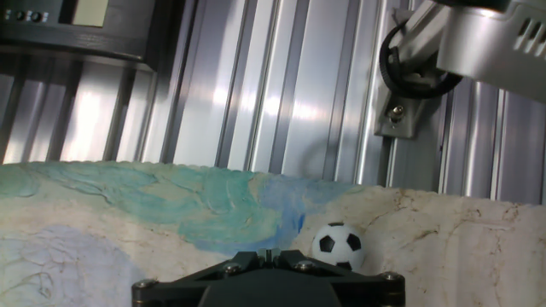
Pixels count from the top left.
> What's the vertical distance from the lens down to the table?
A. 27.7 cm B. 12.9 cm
A. 27.7 cm
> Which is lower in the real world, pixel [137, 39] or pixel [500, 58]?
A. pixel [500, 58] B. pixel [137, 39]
B. pixel [137, 39]
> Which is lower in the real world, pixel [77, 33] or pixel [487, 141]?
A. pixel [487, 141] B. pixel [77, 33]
A. pixel [487, 141]
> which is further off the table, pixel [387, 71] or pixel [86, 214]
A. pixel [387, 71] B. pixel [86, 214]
A. pixel [387, 71]
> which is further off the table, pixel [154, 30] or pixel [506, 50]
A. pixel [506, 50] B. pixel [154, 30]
A. pixel [506, 50]
